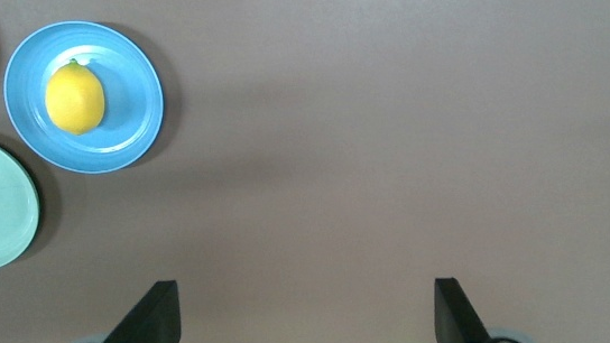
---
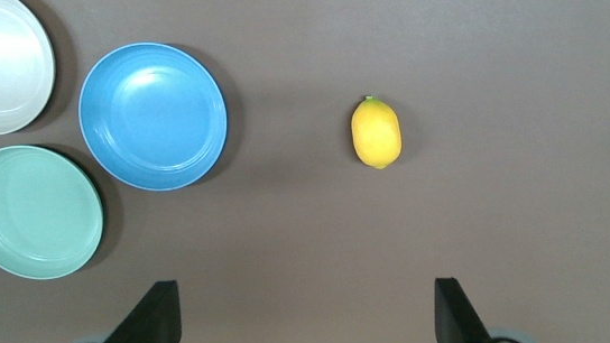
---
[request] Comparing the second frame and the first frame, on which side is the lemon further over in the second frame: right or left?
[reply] Right.
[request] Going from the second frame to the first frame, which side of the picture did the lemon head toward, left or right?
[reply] Left.
